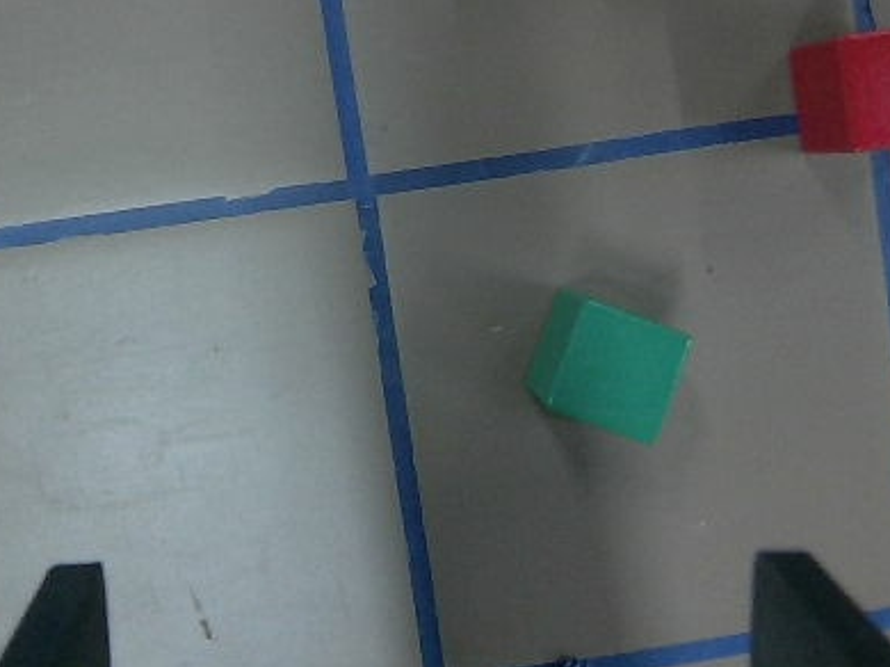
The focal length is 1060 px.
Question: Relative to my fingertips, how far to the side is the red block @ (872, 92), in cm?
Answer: 20.9 centimetres right

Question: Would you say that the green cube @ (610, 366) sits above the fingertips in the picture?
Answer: yes

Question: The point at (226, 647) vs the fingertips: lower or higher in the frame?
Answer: lower

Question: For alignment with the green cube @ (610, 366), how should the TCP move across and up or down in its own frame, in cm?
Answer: 9.8 centimetres right and 4.3 centimetres down

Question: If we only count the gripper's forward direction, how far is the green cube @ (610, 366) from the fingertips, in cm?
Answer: 27.8 centimetres

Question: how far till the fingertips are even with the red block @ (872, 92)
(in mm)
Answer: 294 millimetres

